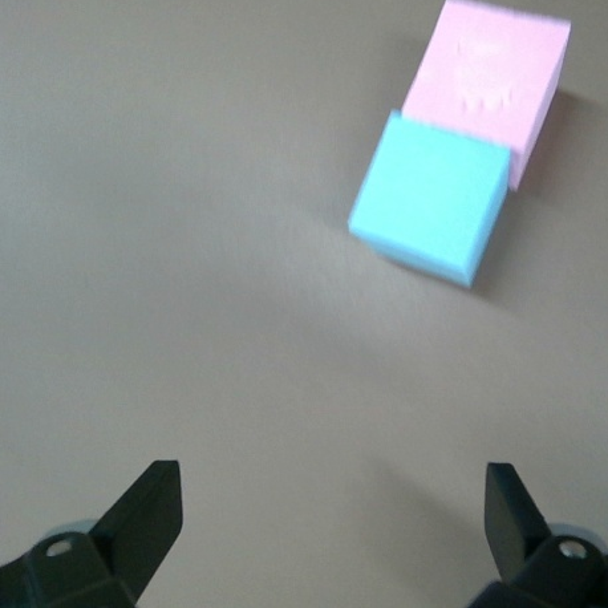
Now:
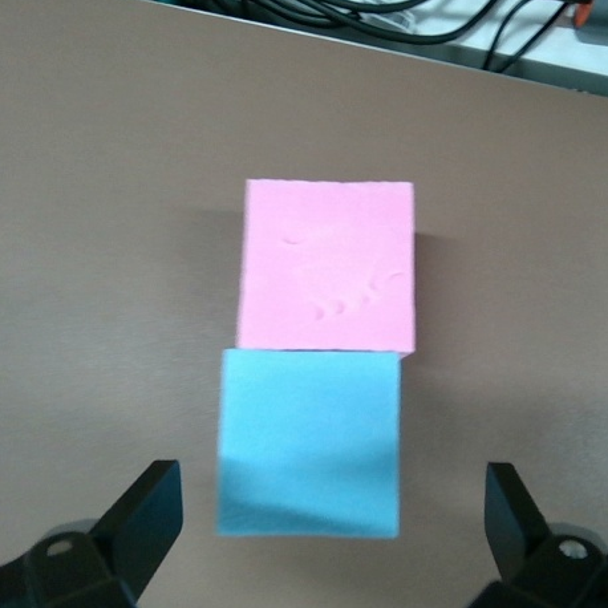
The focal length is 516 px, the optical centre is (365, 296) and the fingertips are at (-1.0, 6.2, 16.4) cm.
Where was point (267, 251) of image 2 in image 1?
[442, 51]
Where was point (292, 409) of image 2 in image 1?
[421, 168]
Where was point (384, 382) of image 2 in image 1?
[492, 169]
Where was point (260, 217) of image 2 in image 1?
[445, 25]
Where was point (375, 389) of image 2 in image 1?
[483, 172]
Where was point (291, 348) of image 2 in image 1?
[436, 124]
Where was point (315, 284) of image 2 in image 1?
[468, 84]
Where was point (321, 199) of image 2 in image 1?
[495, 24]
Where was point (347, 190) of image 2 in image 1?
[518, 21]
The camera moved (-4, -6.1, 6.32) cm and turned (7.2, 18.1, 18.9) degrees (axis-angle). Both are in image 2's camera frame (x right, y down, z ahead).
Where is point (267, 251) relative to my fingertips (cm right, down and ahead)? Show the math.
In image 1: (442, 51)
Lens distortion: small
Without the rotation = (442, 51) rotated by (-7.2, -18.1, -18.9) degrees = (209, 136)
Disparity in y = 136 - 251 = -115 px
Pixels from centre = 136 - 296 = -160 px
Depth = (focal length × move down - pixels from centre × move ahead) / disparity = (516 × (-6.1) - (-160) × 6.32) / (-115) = (-3147.6 - (-1011.2)) / (-115) = -2136.4 / (-115) = 18.6 cm
Right of the camera = (x - centre x) × depth / focal length = (267 - 365) × 18.6 / 516 = -3.5 cm
Down from the camera = (y - centre y) × depth / focal length = (251 - 296) × 18.6 / 516 = -1.6 cm
From the fingertips = (right, down, depth) - fingertips = (-3.5, -1.6, 18.6) - (-1.0, 6.2, 16.4) = (-2.5, -7.8, 2.2) cm
Between the fingers? no
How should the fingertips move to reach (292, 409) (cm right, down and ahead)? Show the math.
In image 1: (421, 168)
Lens distortion: small
Without the rotation = (421, 168) rotated by (-7.2, -18.1, -18.9) degrees = (225, 248)
Disparity in y = 248 - 409 = -161 px
Pixels from centre = 248 - 296 = -48 px
Depth = (focal length × move down - pixels from centre × move ahead) / disparity = (516 × (-6.1) - (-48) × 6.32) / (-161) = (-3147.6 - (-303.36)) / (-161) = -2844.24 / (-161) = 17.7 cm
Right of the camera = (x - centre x) × depth / focal length = (292 - 365) × 17.7 / 516 = -2.5 cm
Down from the camera = (y - centre y) × depth / focal length = (409 - 296) × 17.7 / 516 = 3.9 cm
From the fingertips = (right, down, depth) - fingertips = (-2.5, 3.9, 17.7) - (-1.0, 6.2, 16.4) = (-1.5, -2.3, 1.3) cm
Between the fingers? no
